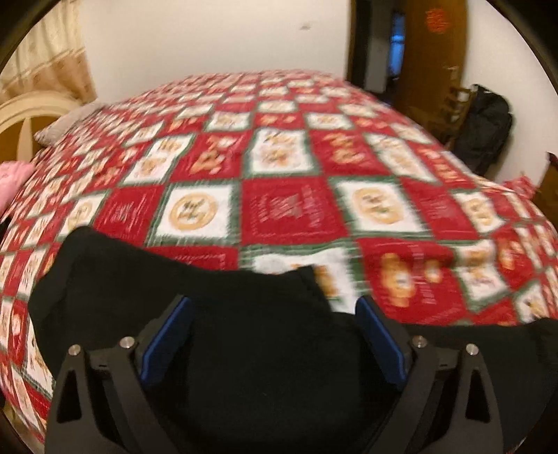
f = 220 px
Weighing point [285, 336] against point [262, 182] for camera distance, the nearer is point [285, 336].
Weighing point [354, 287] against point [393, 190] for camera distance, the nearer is point [354, 287].
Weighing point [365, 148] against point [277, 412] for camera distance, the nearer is point [277, 412].
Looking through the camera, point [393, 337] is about 0.069 metres away.
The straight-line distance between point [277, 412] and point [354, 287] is 0.105 metres.
